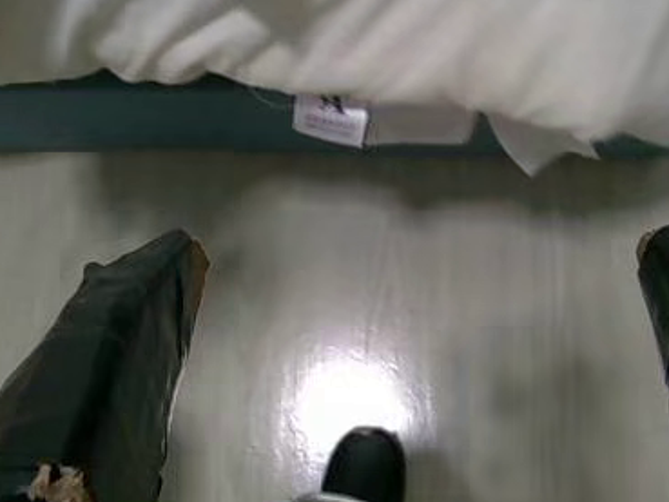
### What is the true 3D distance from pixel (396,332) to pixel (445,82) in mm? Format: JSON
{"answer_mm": 365}

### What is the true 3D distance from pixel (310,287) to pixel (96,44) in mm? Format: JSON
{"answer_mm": 386}

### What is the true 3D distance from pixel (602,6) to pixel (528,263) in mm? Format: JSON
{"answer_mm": 386}

